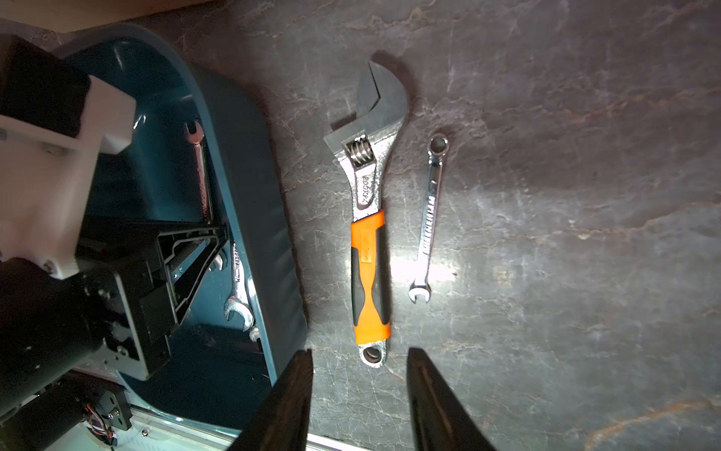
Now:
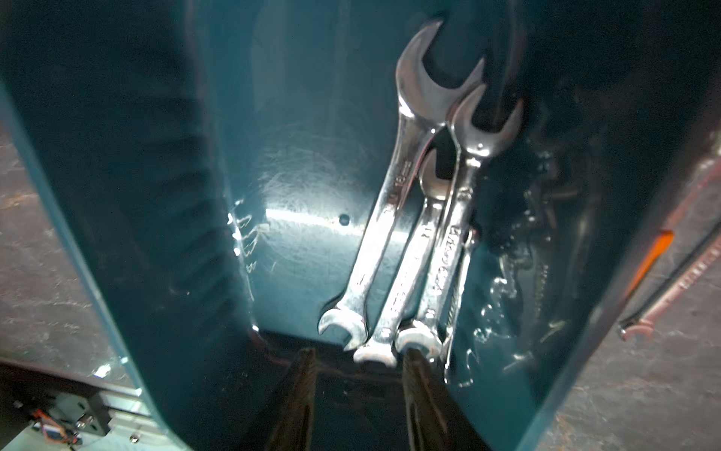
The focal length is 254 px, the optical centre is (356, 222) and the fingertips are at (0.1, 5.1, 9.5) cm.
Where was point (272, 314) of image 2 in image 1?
[201, 310]
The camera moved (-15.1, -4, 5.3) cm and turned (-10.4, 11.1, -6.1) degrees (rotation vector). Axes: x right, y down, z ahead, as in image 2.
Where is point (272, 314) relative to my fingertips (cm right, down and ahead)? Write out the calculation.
Match in image 1: (201, 310)
Lens distortion: small
Without the rotation = (201, 310) rotated by (10.4, -11.1, 6.1) degrees = (125, 249)
Disparity in x = 125 - 272 = -147 px
Pixels from centre = 125 - 356 = -231 px
Depth = (focal length * move right - pixels from centre * move ahead) / disparity = (254 * (-15.1) - (-231) * 5.3) / (-147) = (-3835.4 - (-1224.3)) / (-147) = -2611.1 / (-147) = 17.8 cm
Right of the camera ~ -5.9 cm
Down from the camera ~ 6.0 cm
Offset = (right, down, depth) - fingertips = (-5.9, 6.0, 17.8) - (0.1, 5.1, 9.5) = (-6.0, 0.9, 8.3) cm
Between the fingers? no
